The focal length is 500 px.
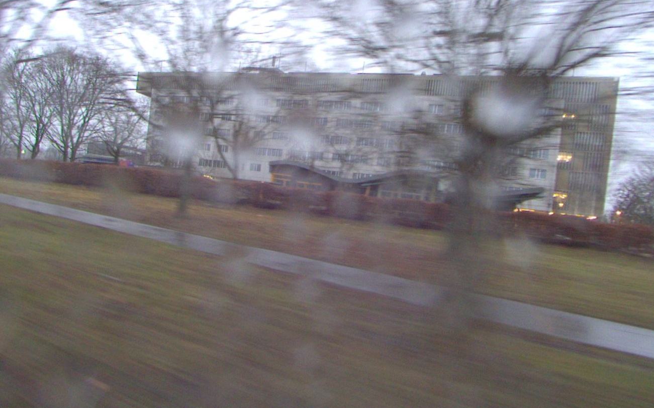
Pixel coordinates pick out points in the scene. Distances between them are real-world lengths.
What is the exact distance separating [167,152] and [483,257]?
44.3 metres

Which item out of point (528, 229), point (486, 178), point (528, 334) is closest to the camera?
point (486, 178)

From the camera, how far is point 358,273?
1037 cm

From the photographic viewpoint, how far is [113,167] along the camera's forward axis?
4350 centimetres

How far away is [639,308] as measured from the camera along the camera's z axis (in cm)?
1026

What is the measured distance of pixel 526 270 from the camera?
16045 mm

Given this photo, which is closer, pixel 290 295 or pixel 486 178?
pixel 486 178

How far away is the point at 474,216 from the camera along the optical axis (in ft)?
18.0

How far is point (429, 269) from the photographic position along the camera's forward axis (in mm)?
12461

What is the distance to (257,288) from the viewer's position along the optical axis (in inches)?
284

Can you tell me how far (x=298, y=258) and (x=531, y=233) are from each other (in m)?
24.1

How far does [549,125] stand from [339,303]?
11.4 ft

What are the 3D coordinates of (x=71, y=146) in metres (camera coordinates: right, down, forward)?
(-26.77, -5.82, 51.11)

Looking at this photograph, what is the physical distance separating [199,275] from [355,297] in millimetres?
2446

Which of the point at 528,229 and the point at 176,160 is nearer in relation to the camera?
the point at 528,229

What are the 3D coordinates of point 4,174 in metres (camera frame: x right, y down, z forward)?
(-32.49, -2.84, 48.72)

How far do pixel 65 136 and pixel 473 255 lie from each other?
53718 mm

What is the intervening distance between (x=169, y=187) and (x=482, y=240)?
128 feet

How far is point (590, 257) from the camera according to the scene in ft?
94.9

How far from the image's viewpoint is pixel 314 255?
13.1 metres

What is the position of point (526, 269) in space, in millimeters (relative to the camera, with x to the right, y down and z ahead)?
(6583, 2083, 16642)

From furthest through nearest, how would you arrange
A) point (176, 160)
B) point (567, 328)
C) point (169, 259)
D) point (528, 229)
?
point (176, 160) > point (528, 229) > point (169, 259) > point (567, 328)

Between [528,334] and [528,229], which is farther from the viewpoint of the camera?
[528,229]
